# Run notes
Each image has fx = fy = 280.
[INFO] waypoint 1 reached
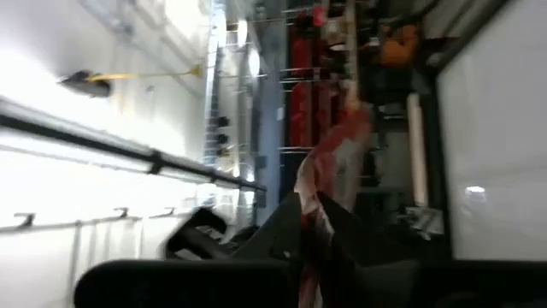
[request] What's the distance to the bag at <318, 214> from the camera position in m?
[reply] 0.08 m
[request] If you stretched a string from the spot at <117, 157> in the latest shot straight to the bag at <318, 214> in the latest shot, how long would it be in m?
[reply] 1.97 m
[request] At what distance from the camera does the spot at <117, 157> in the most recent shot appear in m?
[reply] 1.76 m
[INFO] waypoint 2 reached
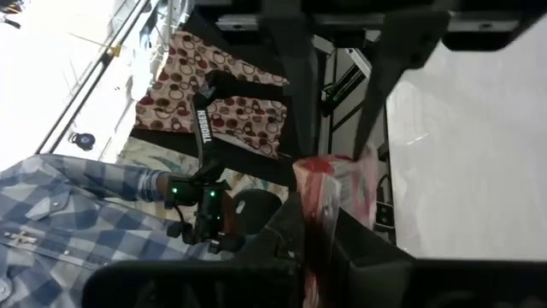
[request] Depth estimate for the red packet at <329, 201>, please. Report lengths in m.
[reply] 0.08 m
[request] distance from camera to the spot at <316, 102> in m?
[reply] 0.16 m
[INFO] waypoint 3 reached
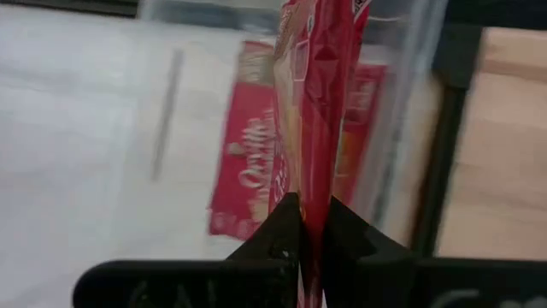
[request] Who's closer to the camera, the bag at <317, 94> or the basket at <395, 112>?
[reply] The bag
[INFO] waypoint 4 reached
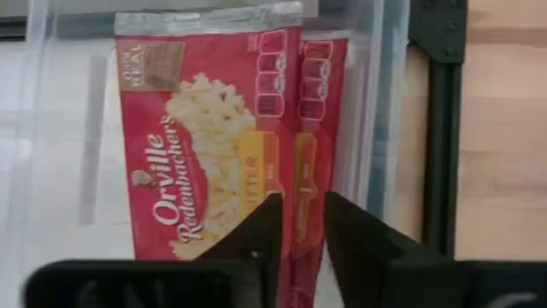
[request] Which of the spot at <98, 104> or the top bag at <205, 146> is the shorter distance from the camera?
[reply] The top bag at <205, 146>
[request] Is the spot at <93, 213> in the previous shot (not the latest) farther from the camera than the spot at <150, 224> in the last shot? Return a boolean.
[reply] True
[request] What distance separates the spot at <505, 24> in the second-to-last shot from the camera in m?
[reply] 0.28 m
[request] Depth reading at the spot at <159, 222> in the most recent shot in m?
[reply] 0.16 m
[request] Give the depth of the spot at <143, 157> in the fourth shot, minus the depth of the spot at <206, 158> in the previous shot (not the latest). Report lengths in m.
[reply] -0.19 m
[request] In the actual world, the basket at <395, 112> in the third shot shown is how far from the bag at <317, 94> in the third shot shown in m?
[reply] 0.25 m
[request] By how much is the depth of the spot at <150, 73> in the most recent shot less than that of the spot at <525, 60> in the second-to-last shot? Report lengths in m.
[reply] 0.12 m
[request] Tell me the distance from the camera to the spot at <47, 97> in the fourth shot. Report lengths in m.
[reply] 0.33 m
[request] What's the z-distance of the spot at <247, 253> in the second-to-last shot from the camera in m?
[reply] 0.06 m
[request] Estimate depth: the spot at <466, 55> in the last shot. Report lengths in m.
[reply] 0.24 m
